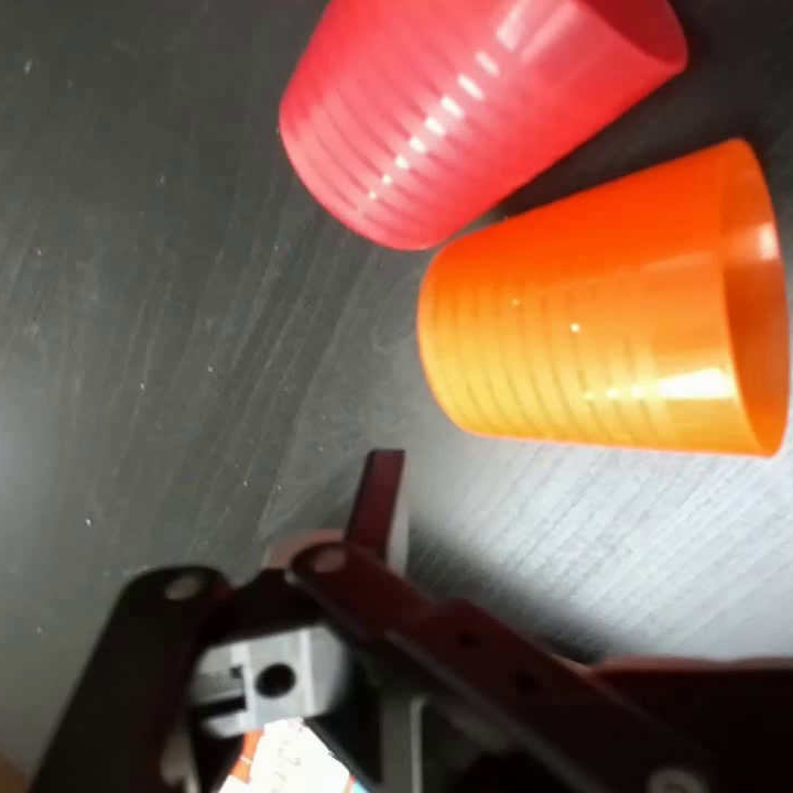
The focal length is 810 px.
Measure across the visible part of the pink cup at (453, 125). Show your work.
True size ≈ 8.2 cm
Edge pixels: (279, 125), (607, 125)
Size in the image = 607 - 279 = 328 px
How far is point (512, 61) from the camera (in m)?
0.17
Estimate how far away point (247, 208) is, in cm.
28.0
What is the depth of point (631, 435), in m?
0.19
